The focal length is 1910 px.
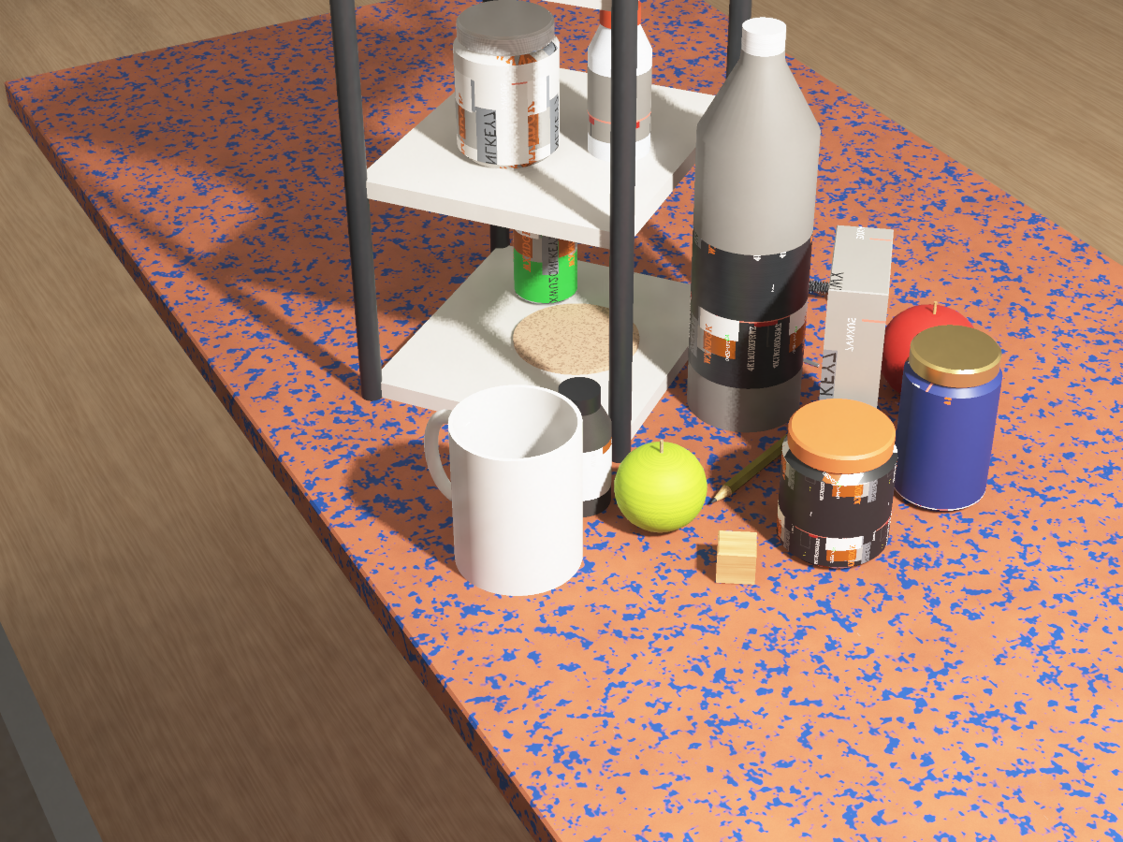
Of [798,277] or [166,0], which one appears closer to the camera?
[798,277]

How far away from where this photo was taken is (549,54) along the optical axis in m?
1.36

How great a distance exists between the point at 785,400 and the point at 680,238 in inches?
11.78

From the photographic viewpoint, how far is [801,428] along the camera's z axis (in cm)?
129.0

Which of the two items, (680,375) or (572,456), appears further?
(680,375)

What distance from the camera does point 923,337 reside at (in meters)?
1.33

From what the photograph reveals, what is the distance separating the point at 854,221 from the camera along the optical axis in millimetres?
1725

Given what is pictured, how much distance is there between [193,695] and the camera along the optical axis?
2176 mm

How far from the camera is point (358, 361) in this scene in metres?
1.48

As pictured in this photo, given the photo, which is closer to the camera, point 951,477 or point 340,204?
point 951,477

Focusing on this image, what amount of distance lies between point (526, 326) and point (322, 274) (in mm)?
214

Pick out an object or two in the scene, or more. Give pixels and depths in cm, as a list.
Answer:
- bottle [751, 240]: 135.9 cm
- coaster [567, 339]: 153.2 cm

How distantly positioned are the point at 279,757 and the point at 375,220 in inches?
26.51

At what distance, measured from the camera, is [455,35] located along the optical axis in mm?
2075

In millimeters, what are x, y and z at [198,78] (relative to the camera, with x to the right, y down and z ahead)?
(-378, -357, 1989)

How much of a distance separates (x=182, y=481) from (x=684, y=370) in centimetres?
116.1

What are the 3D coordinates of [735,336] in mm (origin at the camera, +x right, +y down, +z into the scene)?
(128, -62, 1407)

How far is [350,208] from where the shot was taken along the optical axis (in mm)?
1397
